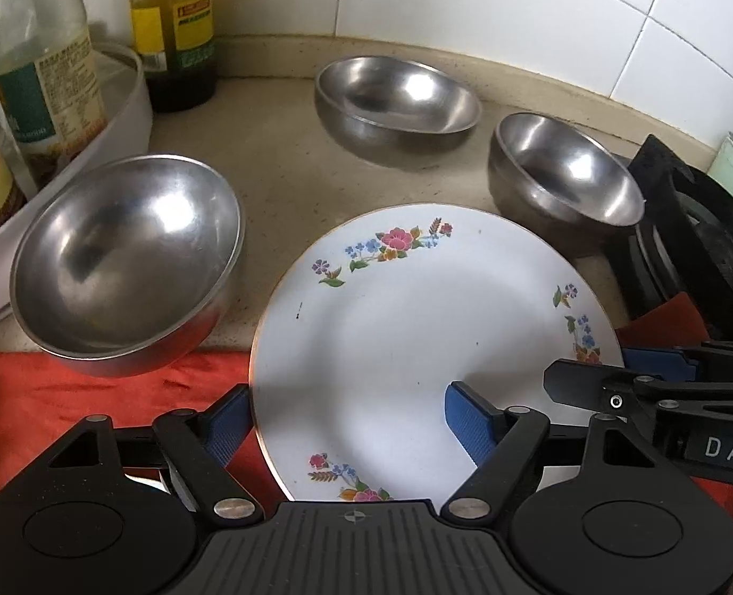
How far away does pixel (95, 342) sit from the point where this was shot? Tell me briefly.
About 140mm.
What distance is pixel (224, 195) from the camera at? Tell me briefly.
It's roughly 165mm from the lens.
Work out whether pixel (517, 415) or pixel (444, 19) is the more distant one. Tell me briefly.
Looks like pixel (444, 19).
